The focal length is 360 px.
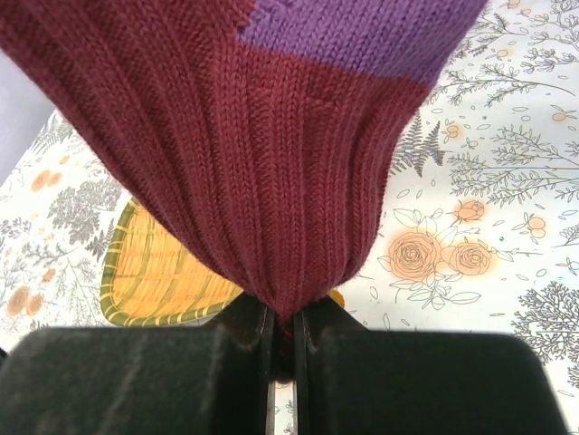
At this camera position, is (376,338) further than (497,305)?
No

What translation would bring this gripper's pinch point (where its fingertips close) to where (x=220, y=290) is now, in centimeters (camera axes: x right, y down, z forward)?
(-6.1, 4.2, 16.7)

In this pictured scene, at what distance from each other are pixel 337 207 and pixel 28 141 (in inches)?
32.72

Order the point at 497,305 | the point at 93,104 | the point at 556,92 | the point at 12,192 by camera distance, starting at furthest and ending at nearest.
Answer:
the point at 12,192 → the point at 556,92 → the point at 497,305 → the point at 93,104

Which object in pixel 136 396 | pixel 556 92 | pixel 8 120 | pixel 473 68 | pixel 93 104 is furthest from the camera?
pixel 8 120

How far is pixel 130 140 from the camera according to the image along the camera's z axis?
0.07 m

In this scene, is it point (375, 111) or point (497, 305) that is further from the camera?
point (497, 305)

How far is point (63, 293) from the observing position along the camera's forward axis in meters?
0.44

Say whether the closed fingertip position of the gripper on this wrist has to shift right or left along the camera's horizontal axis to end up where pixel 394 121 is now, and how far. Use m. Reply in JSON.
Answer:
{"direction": "right", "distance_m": 0.023}

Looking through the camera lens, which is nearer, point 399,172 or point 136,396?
point 136,396

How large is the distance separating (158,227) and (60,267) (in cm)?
17.7

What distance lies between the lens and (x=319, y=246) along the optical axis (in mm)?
81

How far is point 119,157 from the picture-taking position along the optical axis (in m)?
0.07

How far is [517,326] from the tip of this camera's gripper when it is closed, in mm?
181

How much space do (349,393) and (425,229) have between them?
0.909 feet

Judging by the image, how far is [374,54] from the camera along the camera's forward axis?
6.0 centimetres

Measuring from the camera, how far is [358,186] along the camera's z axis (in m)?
0.08

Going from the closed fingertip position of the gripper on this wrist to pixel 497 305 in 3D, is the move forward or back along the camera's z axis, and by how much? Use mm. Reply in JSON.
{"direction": "forward", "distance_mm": 94}

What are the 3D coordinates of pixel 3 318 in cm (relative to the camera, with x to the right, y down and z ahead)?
(-38.0, 12.8, 46.5)

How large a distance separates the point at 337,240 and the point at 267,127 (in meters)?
0.03

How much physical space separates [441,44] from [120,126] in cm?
5.9

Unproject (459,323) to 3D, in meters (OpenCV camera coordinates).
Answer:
(0.119, 0.072, 0.248)

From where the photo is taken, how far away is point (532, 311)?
23.4cm

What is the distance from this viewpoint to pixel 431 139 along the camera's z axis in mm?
321

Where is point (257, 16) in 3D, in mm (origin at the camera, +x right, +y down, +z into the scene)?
(-5, -33, 57)

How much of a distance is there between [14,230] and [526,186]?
0.68m

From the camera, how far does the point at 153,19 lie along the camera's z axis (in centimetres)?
5.7
